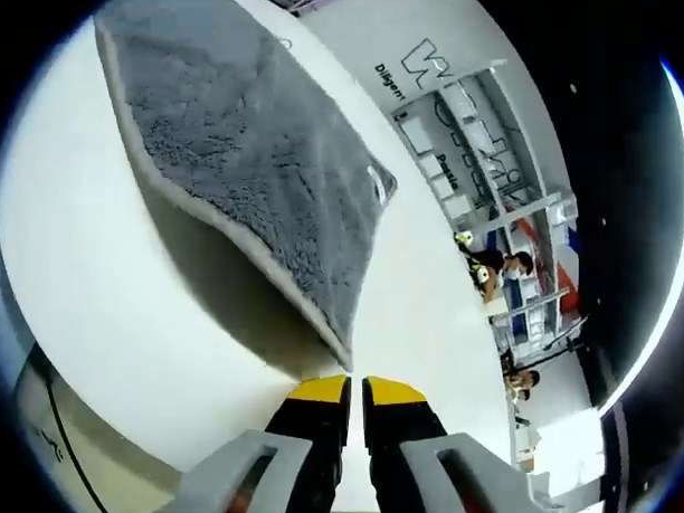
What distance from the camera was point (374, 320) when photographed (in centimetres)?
17.0

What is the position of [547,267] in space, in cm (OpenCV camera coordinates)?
(291.0, 11.2, 242.8)

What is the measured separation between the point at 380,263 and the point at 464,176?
9.200 ft

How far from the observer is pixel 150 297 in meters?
0.061

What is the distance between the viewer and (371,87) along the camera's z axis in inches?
83.94

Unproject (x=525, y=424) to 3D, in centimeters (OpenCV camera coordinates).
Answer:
(207.1, 187.5, 152.9)

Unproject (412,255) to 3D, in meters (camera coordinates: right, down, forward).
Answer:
(0.098, -0.002, 0.317)

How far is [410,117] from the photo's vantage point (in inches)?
79.60

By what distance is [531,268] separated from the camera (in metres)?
1.595

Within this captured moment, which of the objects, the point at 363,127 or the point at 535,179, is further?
the point at 535,179

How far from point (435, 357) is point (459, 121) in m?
2.251

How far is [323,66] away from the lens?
17.91 inches

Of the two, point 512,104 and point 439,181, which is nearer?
point 512,104

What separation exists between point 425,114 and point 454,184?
0.918 metres

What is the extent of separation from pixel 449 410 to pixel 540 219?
9.819 feet

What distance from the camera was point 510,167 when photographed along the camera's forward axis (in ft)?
7.123

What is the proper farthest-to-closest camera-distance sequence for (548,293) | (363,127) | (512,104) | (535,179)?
(548,293), (535,179), (512,104), (363,127)

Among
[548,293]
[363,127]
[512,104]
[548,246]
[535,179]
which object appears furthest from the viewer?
[548,293]

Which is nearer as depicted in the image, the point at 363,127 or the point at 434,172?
the point at 363,127

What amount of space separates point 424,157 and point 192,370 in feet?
8.296

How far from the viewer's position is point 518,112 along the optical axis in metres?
1.771

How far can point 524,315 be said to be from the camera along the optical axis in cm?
308.9

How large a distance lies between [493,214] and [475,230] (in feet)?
2.282
